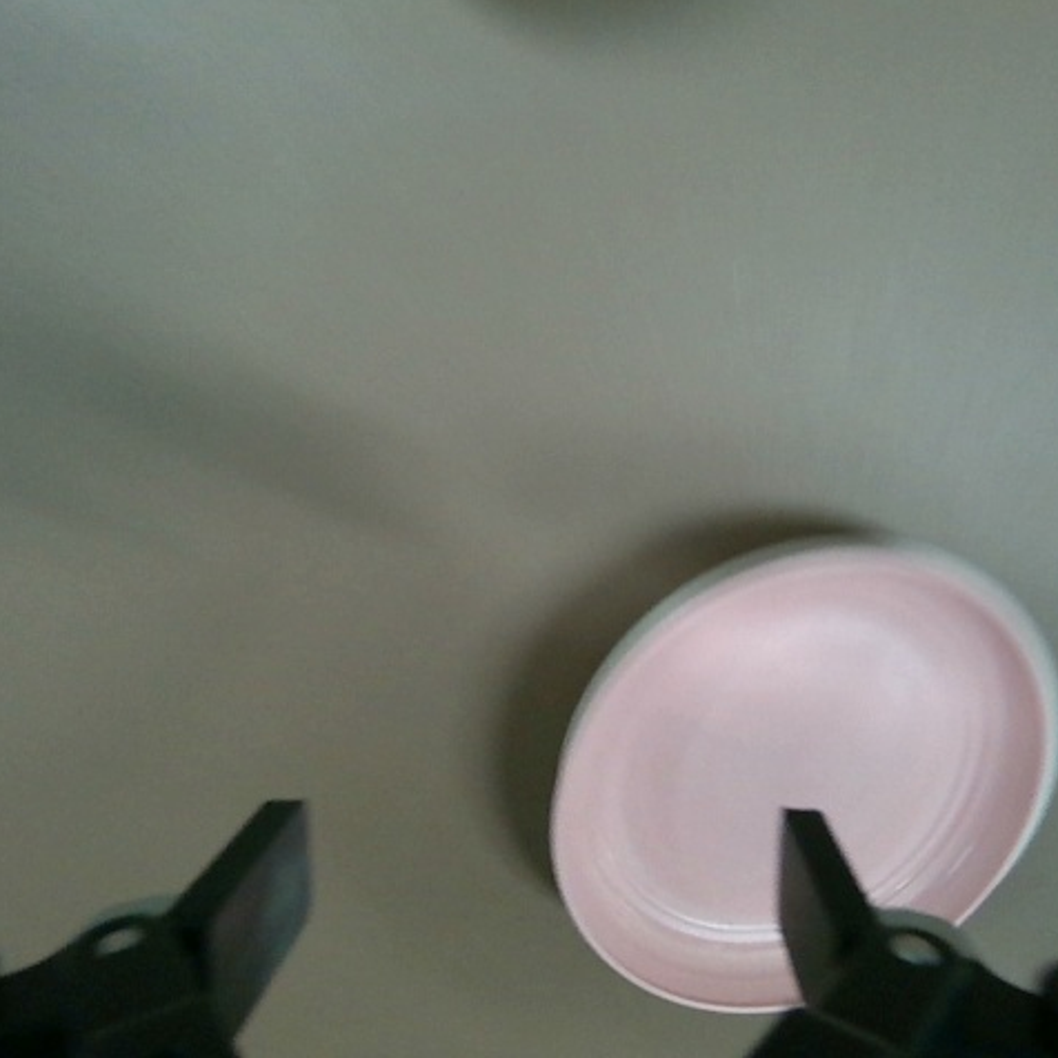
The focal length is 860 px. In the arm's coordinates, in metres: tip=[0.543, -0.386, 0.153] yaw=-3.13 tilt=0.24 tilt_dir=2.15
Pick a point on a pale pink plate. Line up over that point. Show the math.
Pale pink plate: at (814, 772)
Where the gripper would land: (512, 586)
Gap right in the image ≈ 0.112 m
Gap up in the image ≈ -0.079 m
Image right, in the arm's axes = (cos(yaw), sin(yaw)) = (cos(-3.13), sin(-3.13)) = (-1.000, -0.012)
Image up, in the arm's axes = (-sin(yaw), cos(yaw)) = (0.012, -1.000)
Move = gap right · image right + gap up · image up = 0.112 · (-1.000, -0.012) + (-0.079) · (0.012, -1.000) = (-0.113, 0.078) m
Target = tip + move = (0.543, -0.386) + (-0.113, 0.078) = (0.430, -0.308) m
Length of the move = √((-0.113)² + 0.078²) = 0.137 m
Already lined up (within 0.02 m)? 0.137 ≥ 0.02, so no
